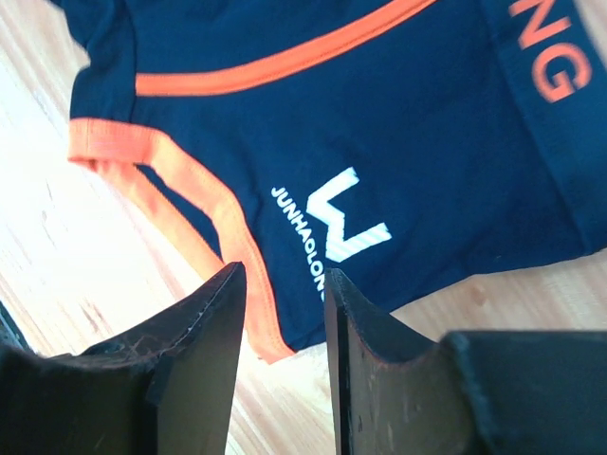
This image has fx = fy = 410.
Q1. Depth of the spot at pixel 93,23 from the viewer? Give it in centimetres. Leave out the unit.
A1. 19.7

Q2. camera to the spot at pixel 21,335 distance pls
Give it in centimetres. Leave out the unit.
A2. 27.5

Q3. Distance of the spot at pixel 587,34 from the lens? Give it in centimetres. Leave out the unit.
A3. 15.2

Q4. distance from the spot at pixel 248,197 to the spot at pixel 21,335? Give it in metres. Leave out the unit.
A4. 0.204

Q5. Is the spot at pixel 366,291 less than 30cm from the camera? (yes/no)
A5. Yes

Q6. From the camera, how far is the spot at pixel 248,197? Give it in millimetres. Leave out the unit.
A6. 198

